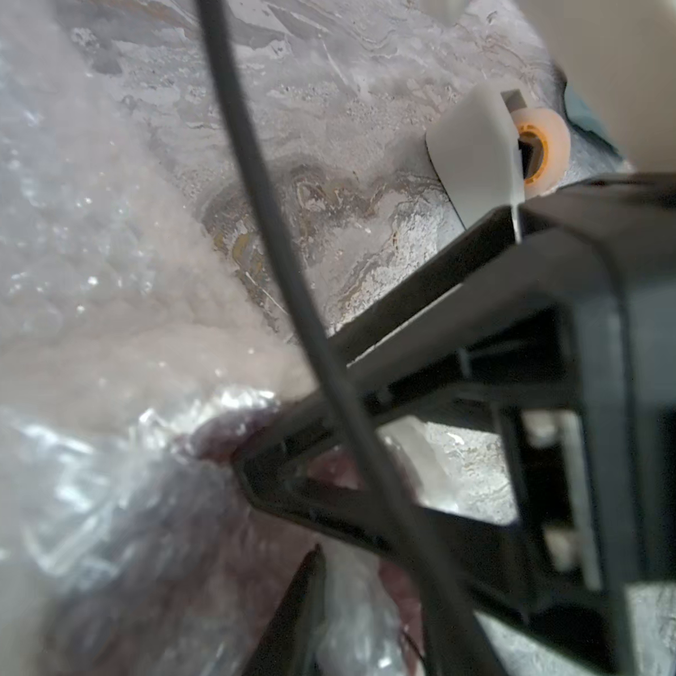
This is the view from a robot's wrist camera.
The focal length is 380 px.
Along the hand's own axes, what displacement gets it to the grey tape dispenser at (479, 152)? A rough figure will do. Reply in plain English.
Travel 6 cm to the right, 8 cm up and 19 cm forward.
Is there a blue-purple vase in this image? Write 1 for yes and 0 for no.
0
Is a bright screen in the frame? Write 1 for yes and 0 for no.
0
